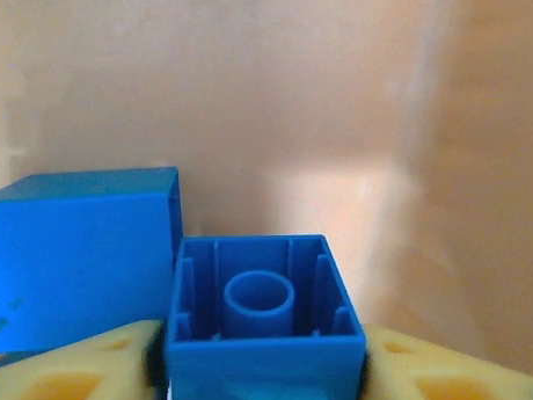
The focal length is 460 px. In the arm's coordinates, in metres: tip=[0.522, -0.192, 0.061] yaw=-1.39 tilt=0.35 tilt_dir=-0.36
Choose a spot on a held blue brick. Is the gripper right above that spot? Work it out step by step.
Held blue brick: at (264, 343)
Spot straight below the gripper: (258, 345)
Offset right in the image ≈ -0.003 m
Offset up in the image ≈ 0.011 m
Image right, in the arm's axes = (cos(yaw), sin(yaw)) = (cos(-1.39), sin(-1.39)) = (0.180, -0.984)
Image up, in the arm's axes = (-sin(yaw), cos(yaw)) = (0.984, 0.180)
Move = offset right × image right + offset up × image up = -0.003 × (0.180, -0.984) + 0.011 × (0.984, 0.180) = (0.010, 0.005) m
New position = tip + move = (0.522, -0.192) + (0.010, 0.005) = (0.532, -0.187) m
Distance to move = √(0.010² + 0.005²) = 0.011 m
Lined up (within 0.02 m)? 0.011 < 0.02, so yes
